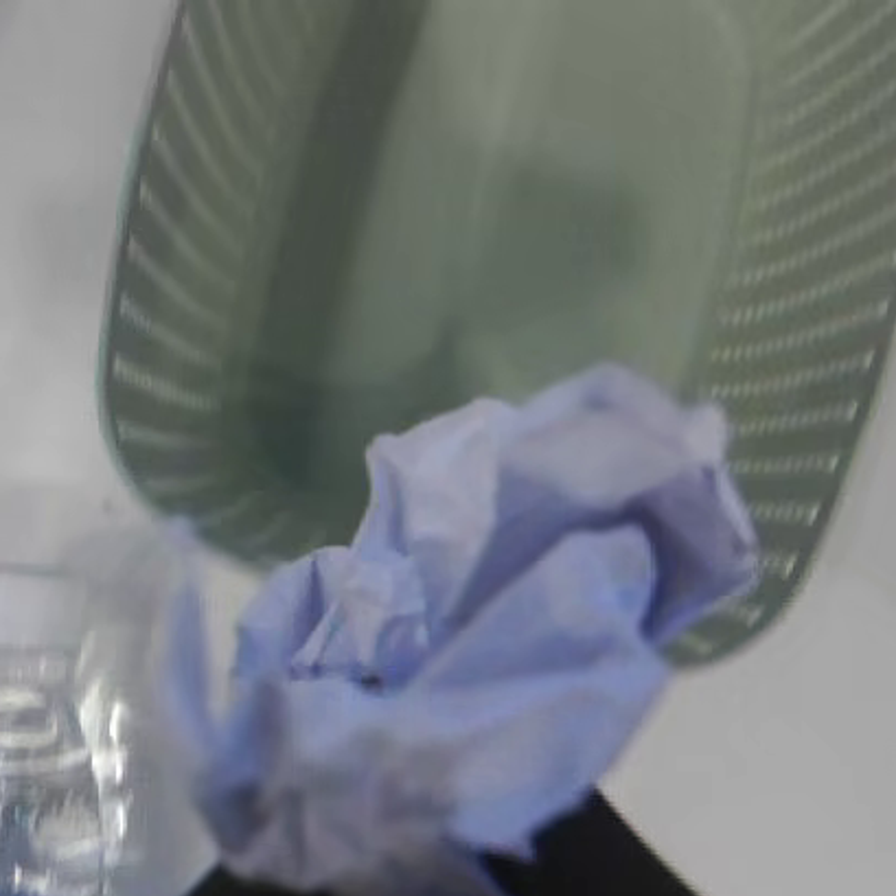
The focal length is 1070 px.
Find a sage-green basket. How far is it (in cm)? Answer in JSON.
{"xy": [826, 373], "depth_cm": 23.7}
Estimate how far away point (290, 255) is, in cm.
29.4
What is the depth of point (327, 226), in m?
0.297
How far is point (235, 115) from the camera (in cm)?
24.9
